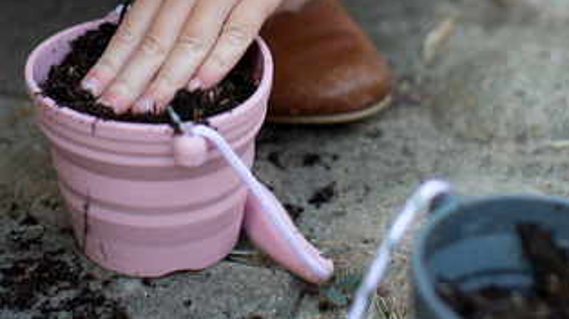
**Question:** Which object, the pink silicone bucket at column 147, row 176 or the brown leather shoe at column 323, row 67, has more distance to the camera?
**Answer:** The brown leather shoe

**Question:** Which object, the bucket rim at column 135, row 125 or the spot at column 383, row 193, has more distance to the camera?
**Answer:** The spot at column 383, row 193

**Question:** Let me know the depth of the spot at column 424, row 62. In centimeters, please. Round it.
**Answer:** 100 cm

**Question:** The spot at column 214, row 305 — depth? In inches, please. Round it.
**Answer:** 29 in

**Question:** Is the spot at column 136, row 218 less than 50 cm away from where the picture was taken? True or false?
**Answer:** False

